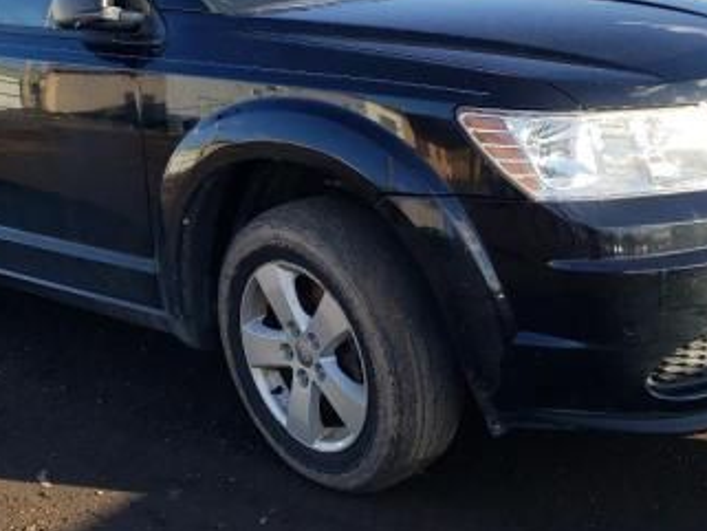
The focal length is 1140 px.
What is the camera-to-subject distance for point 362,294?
3.01 m

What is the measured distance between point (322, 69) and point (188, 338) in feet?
3.43

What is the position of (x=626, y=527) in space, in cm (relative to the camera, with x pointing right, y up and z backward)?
(71, -68, -311)

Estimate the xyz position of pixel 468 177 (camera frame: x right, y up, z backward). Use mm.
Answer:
(274, 213, -2759)

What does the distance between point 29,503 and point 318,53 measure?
1618 millimetres

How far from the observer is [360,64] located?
2977 mm

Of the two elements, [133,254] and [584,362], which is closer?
[584,362]

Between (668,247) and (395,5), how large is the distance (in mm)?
1144

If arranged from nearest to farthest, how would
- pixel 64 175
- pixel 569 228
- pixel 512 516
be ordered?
pixel 569 228 → pixel 512 516 → pixel 64 175

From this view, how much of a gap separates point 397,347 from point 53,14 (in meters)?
1.48

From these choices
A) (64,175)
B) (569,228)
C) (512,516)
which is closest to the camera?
(569,228)

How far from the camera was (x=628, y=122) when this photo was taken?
2.73 metres

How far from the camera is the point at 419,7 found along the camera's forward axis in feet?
10.9

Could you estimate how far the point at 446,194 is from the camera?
2798 mm

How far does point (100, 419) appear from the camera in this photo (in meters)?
3.99

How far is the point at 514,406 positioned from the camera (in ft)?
9.49

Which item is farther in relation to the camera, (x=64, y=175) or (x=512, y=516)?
(x=64, y=175)

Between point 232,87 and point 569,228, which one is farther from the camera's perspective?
point 232,87

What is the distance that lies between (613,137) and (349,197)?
0.76 meters

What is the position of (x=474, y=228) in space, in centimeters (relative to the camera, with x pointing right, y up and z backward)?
(29, 9, -278)

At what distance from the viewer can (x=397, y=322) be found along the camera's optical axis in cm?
298

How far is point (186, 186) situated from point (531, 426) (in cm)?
122

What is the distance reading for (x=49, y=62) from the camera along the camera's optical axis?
12.3ft
